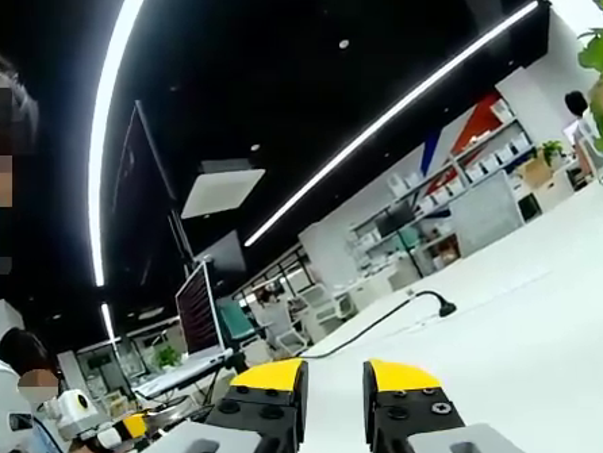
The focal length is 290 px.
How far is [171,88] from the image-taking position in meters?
2.13

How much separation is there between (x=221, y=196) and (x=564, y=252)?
356.9 cm

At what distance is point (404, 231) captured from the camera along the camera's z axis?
12.521ft

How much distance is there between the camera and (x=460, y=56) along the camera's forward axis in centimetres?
261.9

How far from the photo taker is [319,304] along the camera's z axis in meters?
3.92

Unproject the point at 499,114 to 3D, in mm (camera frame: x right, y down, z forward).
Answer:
(3232, -1927, 3636)

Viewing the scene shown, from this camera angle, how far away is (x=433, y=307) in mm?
580

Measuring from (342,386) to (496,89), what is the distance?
211.60 inches

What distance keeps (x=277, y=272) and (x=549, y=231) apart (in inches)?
199.38

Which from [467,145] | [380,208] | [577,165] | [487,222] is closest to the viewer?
[487,222]

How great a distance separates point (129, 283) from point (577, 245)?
5848mm

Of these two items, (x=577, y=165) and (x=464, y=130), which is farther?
(x=464, y=130)

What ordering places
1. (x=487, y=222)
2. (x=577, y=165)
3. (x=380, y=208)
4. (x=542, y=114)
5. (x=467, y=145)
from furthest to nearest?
1. (x=380, y=208)
2. (x=467, y=145)
3. (x=542, y=114)
4. (x=577, y=165)
5. (x=487, y=222)

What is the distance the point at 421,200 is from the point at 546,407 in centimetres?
531.3

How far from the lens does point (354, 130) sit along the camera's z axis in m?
4.02

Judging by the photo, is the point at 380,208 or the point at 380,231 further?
the point at 380,208

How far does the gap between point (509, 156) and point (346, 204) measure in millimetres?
3179

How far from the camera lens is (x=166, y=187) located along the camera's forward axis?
2.144ft

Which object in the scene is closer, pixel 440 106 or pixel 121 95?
pixel 121 95

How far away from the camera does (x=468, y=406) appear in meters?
0.18

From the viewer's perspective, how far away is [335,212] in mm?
5543

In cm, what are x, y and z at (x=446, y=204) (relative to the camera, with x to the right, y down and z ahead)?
(257.8, -40.0, 460.7)

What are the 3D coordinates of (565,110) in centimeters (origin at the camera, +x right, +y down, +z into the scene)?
(415.2, -195.5, 278.5)
